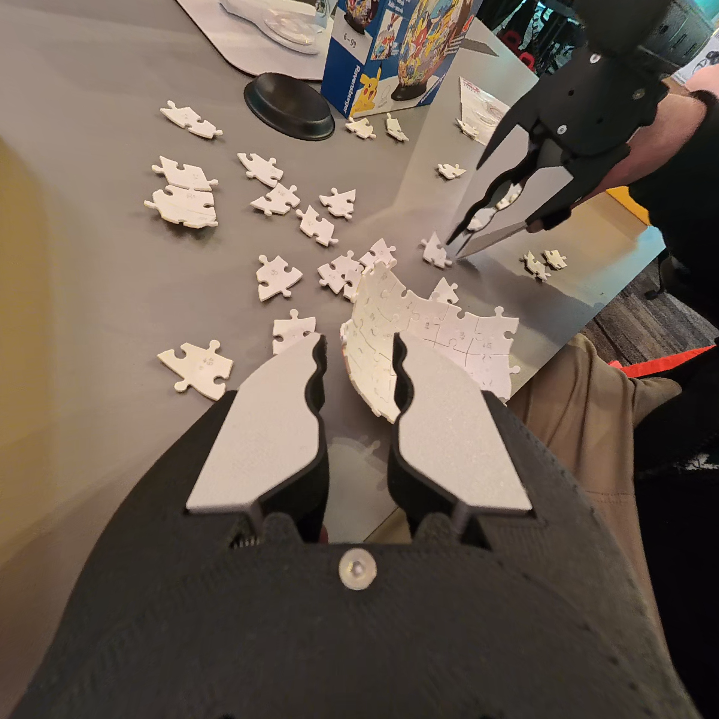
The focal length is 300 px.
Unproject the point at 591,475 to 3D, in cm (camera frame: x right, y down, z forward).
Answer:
(21.3, 10.7, 27.7)

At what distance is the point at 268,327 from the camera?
0.197 metres

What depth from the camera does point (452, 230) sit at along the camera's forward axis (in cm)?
28.8

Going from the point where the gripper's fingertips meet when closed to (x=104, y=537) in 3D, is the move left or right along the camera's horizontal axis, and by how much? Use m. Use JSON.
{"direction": "left", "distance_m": 0.049}

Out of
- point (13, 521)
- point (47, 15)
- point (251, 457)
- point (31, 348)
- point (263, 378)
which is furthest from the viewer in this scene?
point (47, 15)

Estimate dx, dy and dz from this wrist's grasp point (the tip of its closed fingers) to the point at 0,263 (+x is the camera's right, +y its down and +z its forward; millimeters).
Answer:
(-187, -40, 14)

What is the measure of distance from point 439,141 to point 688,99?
0.243m

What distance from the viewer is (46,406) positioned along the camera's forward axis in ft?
0.456

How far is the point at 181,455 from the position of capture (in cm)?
7.2

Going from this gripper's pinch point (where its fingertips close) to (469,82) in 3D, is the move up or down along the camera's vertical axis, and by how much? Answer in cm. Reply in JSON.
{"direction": "up", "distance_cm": 49.0}

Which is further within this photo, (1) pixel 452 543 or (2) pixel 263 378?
(2) pixel 263 378

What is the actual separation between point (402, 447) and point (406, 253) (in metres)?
0.239

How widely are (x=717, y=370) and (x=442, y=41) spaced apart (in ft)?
1.482

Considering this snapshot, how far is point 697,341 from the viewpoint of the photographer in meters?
2.085

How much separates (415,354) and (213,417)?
0.223ft

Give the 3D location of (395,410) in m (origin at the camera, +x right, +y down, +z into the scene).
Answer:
(0.022, 0.031, 0.185)

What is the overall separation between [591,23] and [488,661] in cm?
26.0

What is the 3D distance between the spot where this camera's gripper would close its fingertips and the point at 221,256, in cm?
12.9

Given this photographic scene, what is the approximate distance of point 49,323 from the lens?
0.503 feet

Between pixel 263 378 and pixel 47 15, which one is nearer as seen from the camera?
pixel 263 378

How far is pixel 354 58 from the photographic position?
0.988ft

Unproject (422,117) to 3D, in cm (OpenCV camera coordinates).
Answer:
(8.8, -33.4, 41.6)

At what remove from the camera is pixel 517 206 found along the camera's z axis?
252mm

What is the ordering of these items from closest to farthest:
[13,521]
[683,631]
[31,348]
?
[13,521] → [31,348] → [683,631]

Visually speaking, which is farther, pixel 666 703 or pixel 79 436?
pixel 79 436

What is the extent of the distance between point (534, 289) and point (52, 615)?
0.415 metres

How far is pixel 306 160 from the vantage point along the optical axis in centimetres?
28.4
